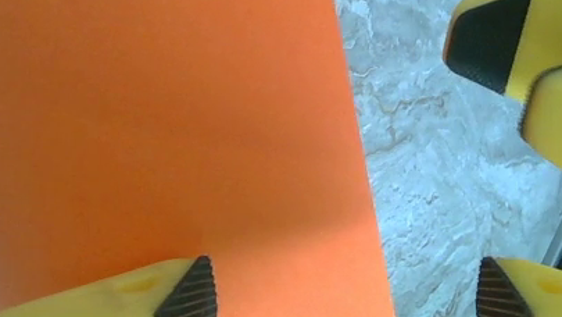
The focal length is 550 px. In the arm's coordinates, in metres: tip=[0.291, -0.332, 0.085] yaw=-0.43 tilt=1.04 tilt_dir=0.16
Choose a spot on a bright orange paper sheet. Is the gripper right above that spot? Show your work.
Bright orange paper sheet: at (120, 89)
Where the gripper would land: (268, 270)
Offset right in the picture ≈ -0.027 m
Offset up in the picture ≈ 0.034 m
Picture right, in the arm's axes = (cos(yaw), sin(yaw)) = (cos(-0.43), sin(-0.43)) = (0.909, -0.417)
Picture up, in the arm's axes = (-sin(yaw), cos(yaw)) = (0.417, 0.909)
Move = offset right × picture right + offset up × picture up = -0.027 × (0.909, -0.417) + 0.034 × (0.417, 0.909) = (-0.010, 0.042) m
Target = tip + move = (0.291, -0.332) + (-0.010, 0.042) = (0.281, -0.290) m
Length of the move = √((-0.010)² + 0.042²) = 0.043 m
Lined up (within 0.02 m)? 0.043 ≥ 0.02, so no
